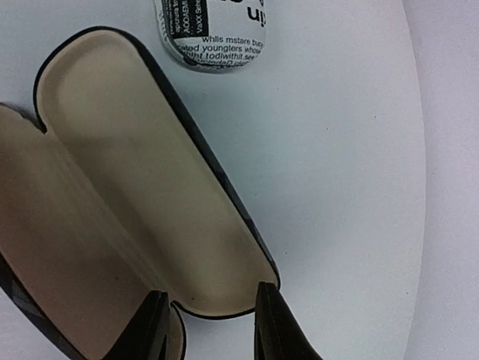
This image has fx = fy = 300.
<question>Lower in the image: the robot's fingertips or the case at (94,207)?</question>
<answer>the robot's fingertips</answer>
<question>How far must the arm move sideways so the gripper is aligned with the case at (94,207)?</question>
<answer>4.9 centimetres to the left</answer>
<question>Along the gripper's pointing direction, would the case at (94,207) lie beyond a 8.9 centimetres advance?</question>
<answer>no</answer>
